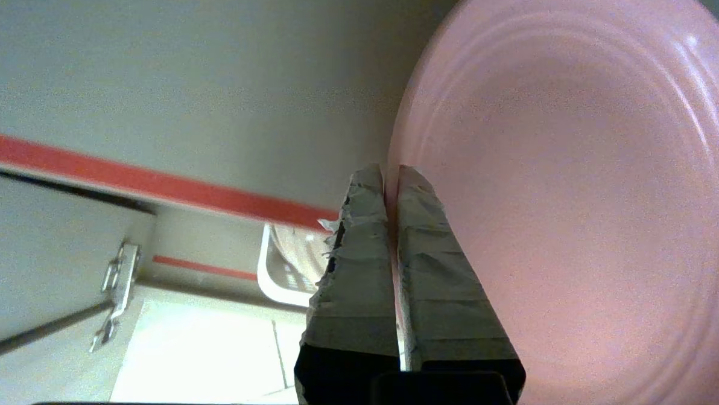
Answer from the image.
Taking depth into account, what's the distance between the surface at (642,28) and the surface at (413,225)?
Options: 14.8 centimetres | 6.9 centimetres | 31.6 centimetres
14.8 centimetres
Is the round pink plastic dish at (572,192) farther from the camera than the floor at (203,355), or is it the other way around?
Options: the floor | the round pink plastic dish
the floor
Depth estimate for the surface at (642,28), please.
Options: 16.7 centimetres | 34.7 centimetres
16.7 centimetres
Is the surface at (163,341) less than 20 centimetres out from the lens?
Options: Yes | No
No
